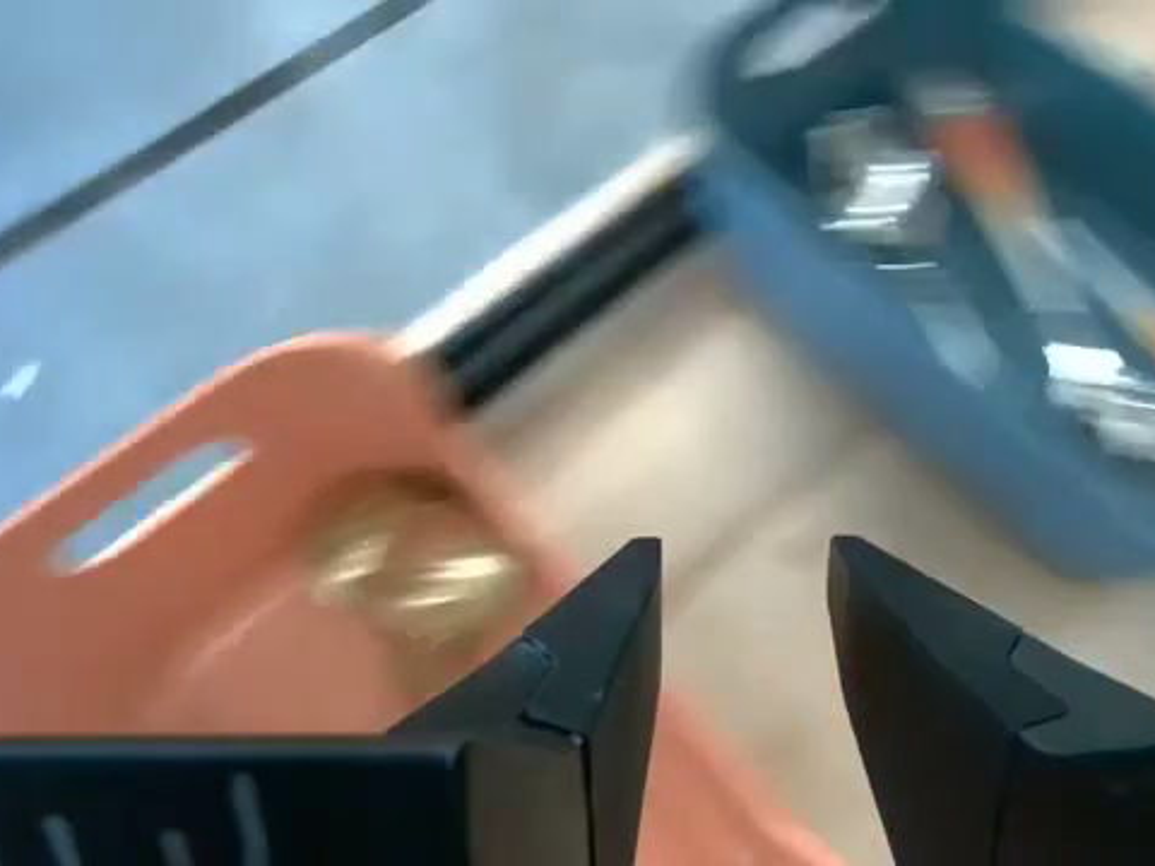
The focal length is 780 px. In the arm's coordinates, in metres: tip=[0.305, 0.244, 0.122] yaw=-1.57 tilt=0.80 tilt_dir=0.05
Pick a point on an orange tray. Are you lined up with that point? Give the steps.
Orange tray: pixel (176, 638)
Where the gripper would land if lowered vertically: (740, 699)
Offset right in the picture ≈ -0.162 m
Offset up in the picture ≈ 0.015 m
Picture right, in the arm's axes = (cos(yaw), sin(yaw)) = (cos(-1.57), sin(-1.57)) = (0.001, -1.000)
Picture up, in the arm's axes = (-sin(yaw), cos(yaw)) = (1.000, 0.001)
Move = offset right × picture right + offset up × picture up = -0.162 × (0.001, -1.000) + 0.015 × (1.000, 0.001) = (0.015, 0.162) m
Goal = tip + move = (0.305, 0.244) + (0.015, 0.162) = (0.320, 0.406) m
Distance to move = √(0.015² + 0.162²) = 0.163 m
Lined up (within 0.02 m)? 0.163 ≥ 0.02, so no
